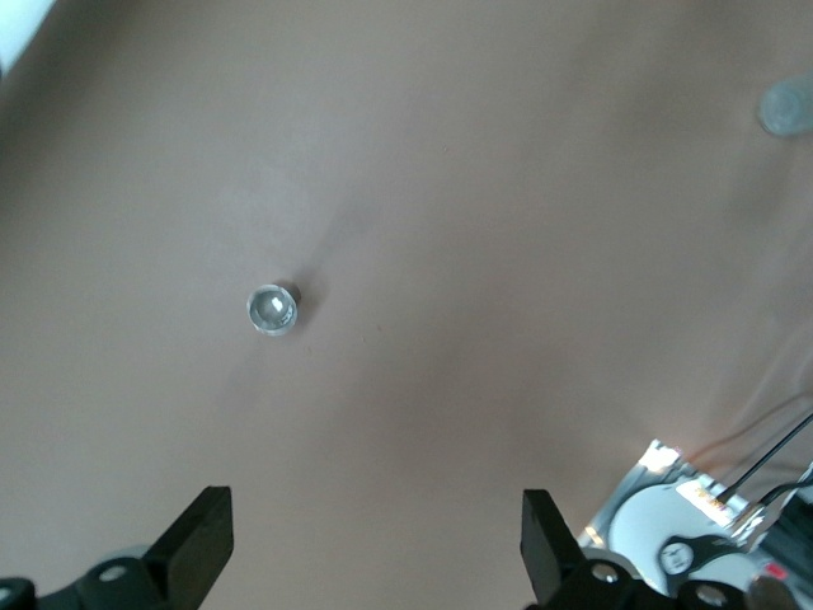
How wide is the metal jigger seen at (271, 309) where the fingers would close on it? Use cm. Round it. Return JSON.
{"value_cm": 6}
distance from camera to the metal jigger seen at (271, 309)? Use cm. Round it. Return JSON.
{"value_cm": 60}
